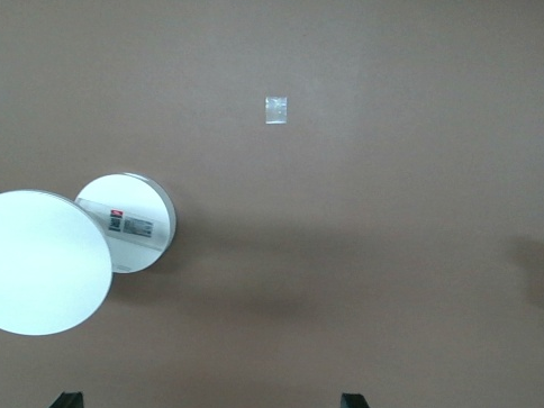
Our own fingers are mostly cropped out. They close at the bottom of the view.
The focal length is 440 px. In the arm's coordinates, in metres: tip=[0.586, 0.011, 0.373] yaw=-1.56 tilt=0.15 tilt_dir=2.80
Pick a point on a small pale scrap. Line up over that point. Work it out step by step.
Small pale scrap: pixel (275, 105)
Going straight down, the gripper lands at: (248, 219)
Gap right in the image ~ 0.033 m
Gap up in the image ~ 0.134 m
Image right, in the arm's axes = (cos(yaw), sin(yaw)) = (cos(-1.56), sin(-1.56)) = (0.011, -1.000)
Image up, in the arm's axes = (-sin(yaw), cos(yaw)) = (1.000, 0.011)
Move = gap right * image right + gap up * image up = 0.033 * (0.011, -1.000) + 0.134 * (1.000, 0.011) = (0.134, -0.032) m
Goal = tip + move = (0.586, 0.011) + (0.134, -0.032) = (0.720, -0.021) m
Distance to move = sqrt(0.134**2 + (-0.032)**2) = 0.138 m
Lined up already (within 0.02 m)? 0.138 >= 0.02, so no
